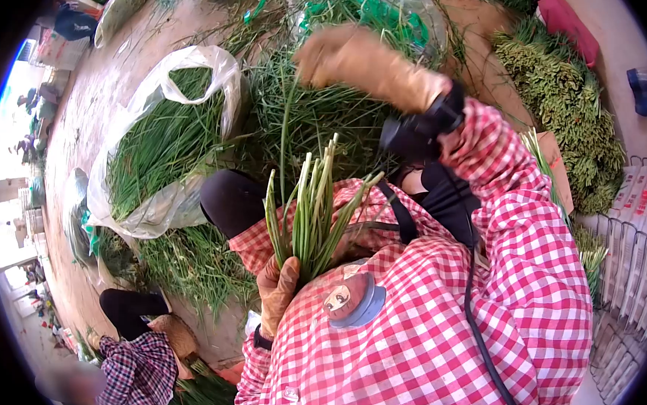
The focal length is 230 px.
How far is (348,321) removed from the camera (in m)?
0.194

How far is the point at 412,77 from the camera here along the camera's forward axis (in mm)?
172

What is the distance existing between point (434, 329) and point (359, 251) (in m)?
0.198

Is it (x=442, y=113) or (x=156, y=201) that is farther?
(x=156, y=201)

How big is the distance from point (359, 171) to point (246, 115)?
17.61 inches

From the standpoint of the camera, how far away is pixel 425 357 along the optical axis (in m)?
0.121

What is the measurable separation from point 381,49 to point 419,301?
0.221 metres

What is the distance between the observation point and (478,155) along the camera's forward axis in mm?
188

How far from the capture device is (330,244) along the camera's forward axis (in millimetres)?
282

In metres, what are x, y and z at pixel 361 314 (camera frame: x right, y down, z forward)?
(0.035, 0.108, 0.199)

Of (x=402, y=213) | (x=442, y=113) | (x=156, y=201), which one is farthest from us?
(x=156, y=201)

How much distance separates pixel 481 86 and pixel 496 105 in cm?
9.6

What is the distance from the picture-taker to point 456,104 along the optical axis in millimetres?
176

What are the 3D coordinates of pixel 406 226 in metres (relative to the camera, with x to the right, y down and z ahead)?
(0.125, 0.037, 0.328)

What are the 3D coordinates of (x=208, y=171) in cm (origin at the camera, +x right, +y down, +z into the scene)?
(-29.6, -7.6, 52.9)

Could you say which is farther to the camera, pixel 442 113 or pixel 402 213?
pixel 402 213

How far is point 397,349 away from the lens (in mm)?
133

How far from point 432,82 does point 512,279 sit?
0.619 ft

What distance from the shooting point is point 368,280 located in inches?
9.31

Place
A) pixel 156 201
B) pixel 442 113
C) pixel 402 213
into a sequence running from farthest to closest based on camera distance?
pixel 156 201, pixel 402 213, pixel 442 113

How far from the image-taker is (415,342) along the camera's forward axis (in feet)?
0.439

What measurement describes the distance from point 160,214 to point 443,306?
699 mm
